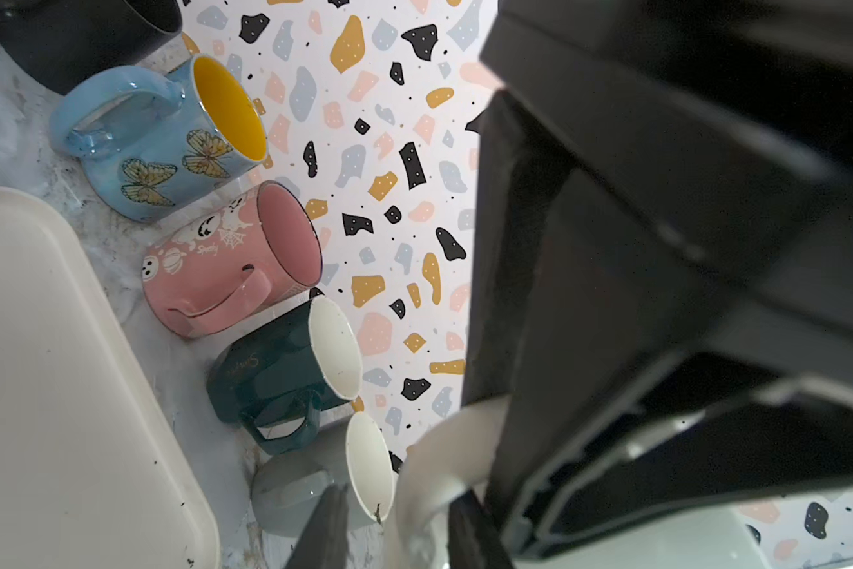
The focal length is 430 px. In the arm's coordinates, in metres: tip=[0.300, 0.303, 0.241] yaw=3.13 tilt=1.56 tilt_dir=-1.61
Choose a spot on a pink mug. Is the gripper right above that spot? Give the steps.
Pink mug: at (243, 257)
Spot straight below the gripper: (393, 505)
Offset right in the picture: about 0.000 m
Offset up in the picture: about 0.216 m
Picture right, in the arm's axes = (cos(yaw), sin(yaw)) = (cos(3.13), sin(3.13)) = (-1.000, 0.012)
Picture up, in the arm's axes = (-sin(yaw), cos(yaw)) = (-0.012, -1.000)
Move = offset right * picture right + offset up * picture up = 0.000 * (-1.000, 0.012) + 0.216 * (-0.012, -1.000) = (-0.003, -0.216) m
Goal = tip + move = (0.300, 0.303) + (-0.003, -0.216) = (0.297, 0.087) m
Distance to move = sqrt((-0.003)^2 + (-0.216)^2) = 0.216 m
Lined up (within 0.02 m)? 0.216 >= 0.02, so no
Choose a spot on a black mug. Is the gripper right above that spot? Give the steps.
Black mug: at (84, 13)
Spot straight below the gripper: (393, 505)
Offset right in the picture: about -0.174 m
Offset up in the picture: about 0.275 m
Picture right, in the arm's axes = (cos(yaw), sin(yaw)) = (cos(3.13), sin(3.13)) = (-1.000, 0.012)
Picture up, in the arm's axes = (-sin(yaw), cos(yaw)) = (-0.012, -1.000)
Move = offset right * picture right + offset up * picture up = -0.174 * (-1.000, 0.012) + 0.275 * (-0.012, -1.000) = (0.171, -0.277) m
Goal = tip + move = (0.300, 0.303) + (0.171, -0.277) = (0.471, 0.026) m
Distance to move = sqrt(0.171^2 + (-0.277)^2) = 0.326 m
Lined up (within 0.02 m)? 0.326 >= 0.02, so no
